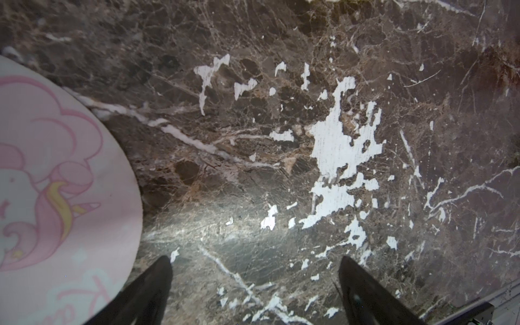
How much does the wrist need to advance for the fingertips to be even with the unicorn coaster near [56, 182]?
[A] 1.8 inches
[B] 0.4 inches
[C] 0.6 inches
[D] 1.0 inches
[D] 1.0 inches
How far sideways must you move the gripper to be aligned with the unicorn coaster near [56, 182]?
[A] 4.5 inches to the left
[B] 4.5 inches to the right
[A] 4.5 inches to the left
Compute the up-down displacement of the unicorn coaster near [56, 182] from the gripper's pointing axis in the gripper frame.
[A] 1.2 inches up
[B] 1.2 inches down
[A] 1.2 inches up
